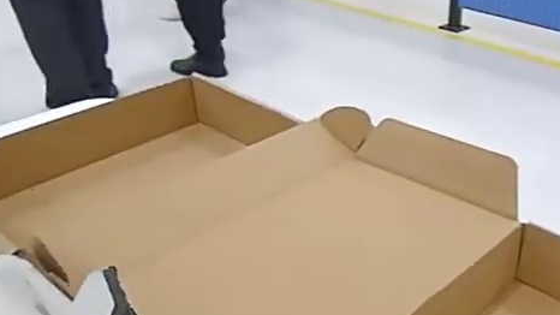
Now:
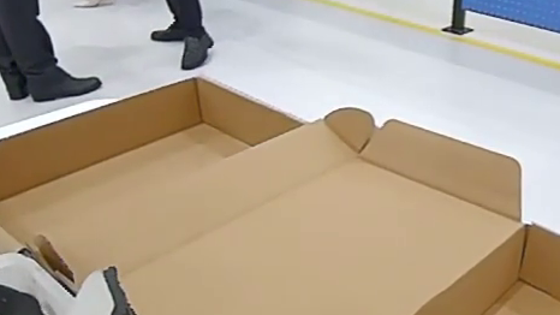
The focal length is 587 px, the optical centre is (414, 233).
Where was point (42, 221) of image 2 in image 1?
[37, 222]
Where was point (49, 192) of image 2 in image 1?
[44, 193]
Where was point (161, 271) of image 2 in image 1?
[157, 272]
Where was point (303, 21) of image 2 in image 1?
[299, 19]
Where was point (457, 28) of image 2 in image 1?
[453, 25]
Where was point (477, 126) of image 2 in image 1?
[474, 124]
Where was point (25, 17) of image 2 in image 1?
moved
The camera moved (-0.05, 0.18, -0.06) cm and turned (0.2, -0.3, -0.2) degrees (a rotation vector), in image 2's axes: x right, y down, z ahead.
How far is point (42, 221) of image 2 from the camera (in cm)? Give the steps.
In image 1: (37, 222)
Lens distortion: small
Corrected for the turn = (37, 222) rotated by (-0.2, 0.3, 0.2) degrees = (41, 223)
Disparity in y = 223 - 221 = 2 px, too small to triangulate
Depth ≈ 60.0 cm
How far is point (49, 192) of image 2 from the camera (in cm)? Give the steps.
In image 1: (44, 193)
Lens distortion: small
Corrected for the turn = (44, 193) rotated by (-0.2, 0.3, 0.2) degrees = (49, 194)
Disparity in y = 194 - 192 = 2 px, too small to triangulate
Depth ≈ 63.8 cm
